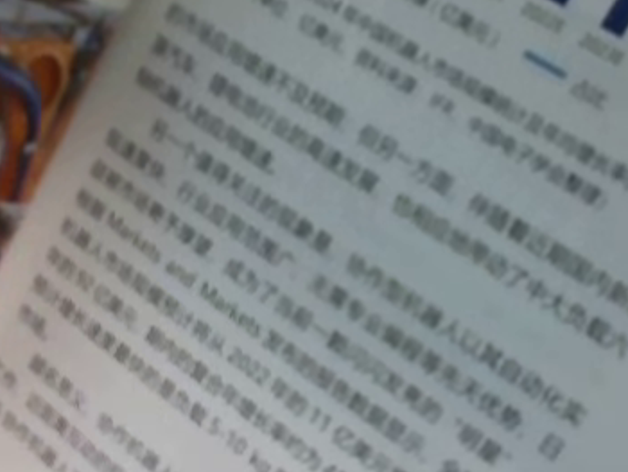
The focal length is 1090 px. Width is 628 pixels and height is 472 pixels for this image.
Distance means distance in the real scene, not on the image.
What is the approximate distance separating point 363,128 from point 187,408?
46mm

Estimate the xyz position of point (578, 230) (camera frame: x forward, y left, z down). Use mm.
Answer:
(131, -32, -1)

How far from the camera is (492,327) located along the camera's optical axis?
13.4 cm

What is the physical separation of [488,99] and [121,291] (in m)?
0.060

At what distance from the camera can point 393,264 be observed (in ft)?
0.462

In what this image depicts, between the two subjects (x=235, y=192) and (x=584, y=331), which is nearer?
(x=584, y=331)

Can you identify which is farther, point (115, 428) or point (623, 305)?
point (115, 428)

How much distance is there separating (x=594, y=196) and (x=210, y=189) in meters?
0.053

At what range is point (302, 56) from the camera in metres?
0.149

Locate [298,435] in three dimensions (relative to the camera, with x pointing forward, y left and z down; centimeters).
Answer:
(14.5, 0.2, 2.7)

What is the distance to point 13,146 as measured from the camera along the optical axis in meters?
0.148

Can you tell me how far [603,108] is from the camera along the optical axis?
13.1 centimetres

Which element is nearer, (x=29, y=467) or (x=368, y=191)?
(x=368, y=191)

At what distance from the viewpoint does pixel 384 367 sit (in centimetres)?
14.0

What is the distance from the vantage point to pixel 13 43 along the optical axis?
142mm

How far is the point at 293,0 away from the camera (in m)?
0.150

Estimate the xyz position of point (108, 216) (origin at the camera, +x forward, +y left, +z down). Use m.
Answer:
(0.161, 0.030, -0.003)

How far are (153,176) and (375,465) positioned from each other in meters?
0.052

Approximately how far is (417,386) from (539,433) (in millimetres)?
17

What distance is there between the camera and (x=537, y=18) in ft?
0.443

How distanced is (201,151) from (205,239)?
1.2 cm
